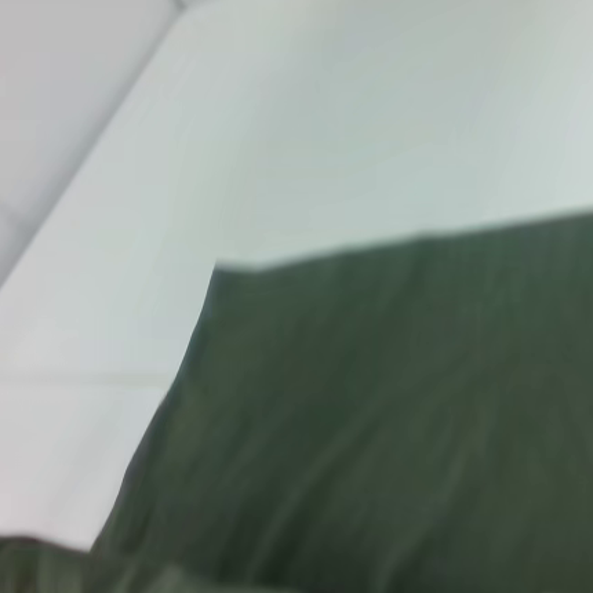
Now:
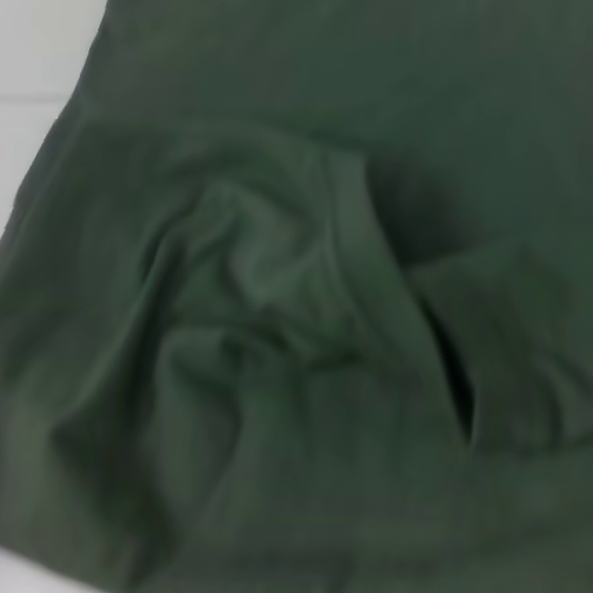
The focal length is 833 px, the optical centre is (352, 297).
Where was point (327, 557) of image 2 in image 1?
out of view
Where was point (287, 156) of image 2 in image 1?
[357, 431]
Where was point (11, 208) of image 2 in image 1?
[122, 478]
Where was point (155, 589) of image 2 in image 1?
out of view
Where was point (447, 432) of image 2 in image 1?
out of view
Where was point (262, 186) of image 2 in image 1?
[336, 459]
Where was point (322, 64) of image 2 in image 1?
[385, 347]
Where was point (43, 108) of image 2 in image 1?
[152, 385]
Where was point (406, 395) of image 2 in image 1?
out of view
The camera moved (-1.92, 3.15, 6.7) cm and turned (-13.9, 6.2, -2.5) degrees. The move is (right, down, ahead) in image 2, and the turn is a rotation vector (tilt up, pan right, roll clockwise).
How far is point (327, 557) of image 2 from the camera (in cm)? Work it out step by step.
Match in image 1: out of view, so can't triangulate
Depth by eye ≈ 33.7 cm
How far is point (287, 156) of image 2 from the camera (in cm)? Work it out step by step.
Match in image 1: (357, 431)
Lens distortion: small
Without the rotation = (357, 431) rotated by (13.9, -6.2, 2.5) degrees = (265, 226)
Parallax in y = 226 - 156 = 70 px
Pixels from centre = 226 - 297 = -71 px
Depth = (focal length · move down - pixels from centre · move ahead) / parallax = (833 · 3.15 - (-71) · 6.7) / 70 = (2623.95 - (-475.7)) / 70 = 3099.65 / 70 = 44.3 cm
